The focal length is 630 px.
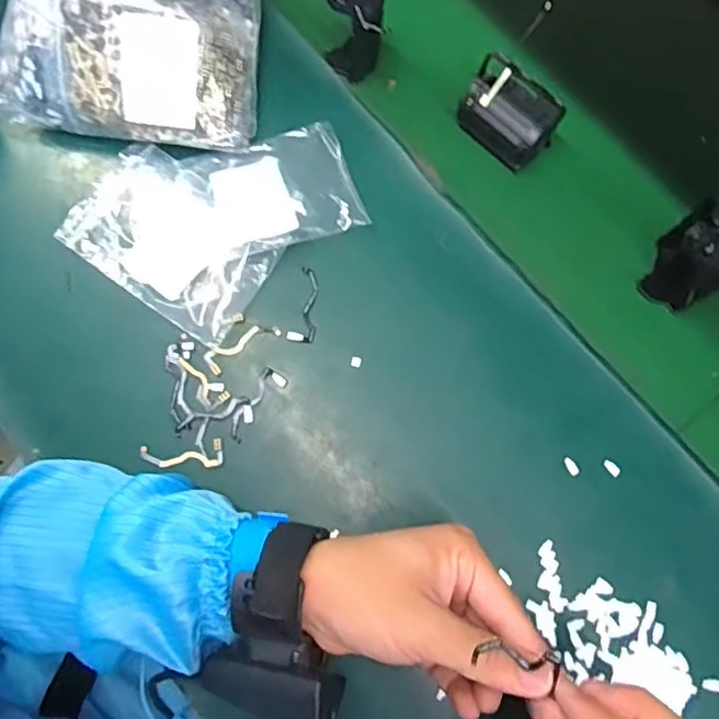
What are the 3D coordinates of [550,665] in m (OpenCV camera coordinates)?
(0.088, 0.140, 0.286)

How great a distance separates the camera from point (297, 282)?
439mm

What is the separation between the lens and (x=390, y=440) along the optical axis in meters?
0.417

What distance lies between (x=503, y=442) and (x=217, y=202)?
26.3cm

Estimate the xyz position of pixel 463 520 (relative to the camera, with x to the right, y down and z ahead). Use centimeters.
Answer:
(6.7, 10.3, 40.2)

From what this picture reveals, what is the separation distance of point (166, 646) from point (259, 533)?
7.4cm

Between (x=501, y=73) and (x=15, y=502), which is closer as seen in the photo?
(x=15, y=502)

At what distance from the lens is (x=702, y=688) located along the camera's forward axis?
1.232 ft

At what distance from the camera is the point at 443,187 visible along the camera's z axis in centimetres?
45.4

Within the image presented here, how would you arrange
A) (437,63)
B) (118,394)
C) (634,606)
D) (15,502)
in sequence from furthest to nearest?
1. (437,63)
2. (118,394)
3. (634,606)
4. (15,502)

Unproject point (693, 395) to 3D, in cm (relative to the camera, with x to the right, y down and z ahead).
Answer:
(22.9, 2.4, 43.0)

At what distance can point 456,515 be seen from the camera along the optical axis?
40.4 centimetres

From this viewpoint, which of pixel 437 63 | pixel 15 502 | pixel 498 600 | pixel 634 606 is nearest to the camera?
pixel 498 600

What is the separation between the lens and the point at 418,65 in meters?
0.494

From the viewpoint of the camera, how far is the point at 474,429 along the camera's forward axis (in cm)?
41.8

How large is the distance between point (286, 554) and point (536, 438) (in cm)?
18.9

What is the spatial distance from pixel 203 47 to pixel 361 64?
122 millimetres

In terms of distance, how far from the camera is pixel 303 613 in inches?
11.86

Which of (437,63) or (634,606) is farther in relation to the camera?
(437,63)

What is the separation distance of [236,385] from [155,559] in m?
0.138

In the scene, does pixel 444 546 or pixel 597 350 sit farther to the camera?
pixel 597 350

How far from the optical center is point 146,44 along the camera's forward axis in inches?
16.80

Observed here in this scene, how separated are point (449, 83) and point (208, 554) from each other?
0.391 metres
